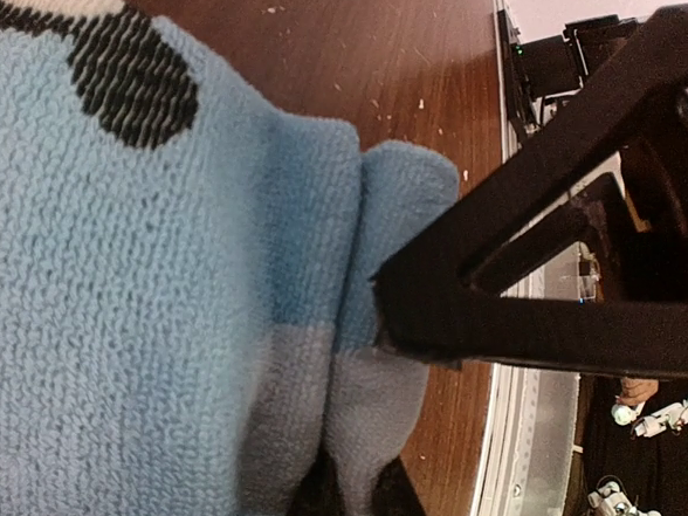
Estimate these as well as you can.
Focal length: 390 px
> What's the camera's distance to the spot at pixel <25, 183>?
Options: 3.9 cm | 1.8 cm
3.9 cm
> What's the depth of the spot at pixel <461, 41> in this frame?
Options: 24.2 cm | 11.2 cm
24.2 cm
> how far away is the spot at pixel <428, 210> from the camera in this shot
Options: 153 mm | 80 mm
80 mm
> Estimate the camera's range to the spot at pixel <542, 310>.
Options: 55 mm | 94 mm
55 mm
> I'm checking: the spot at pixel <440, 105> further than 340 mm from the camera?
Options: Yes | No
No
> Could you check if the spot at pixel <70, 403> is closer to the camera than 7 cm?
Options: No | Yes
Yes
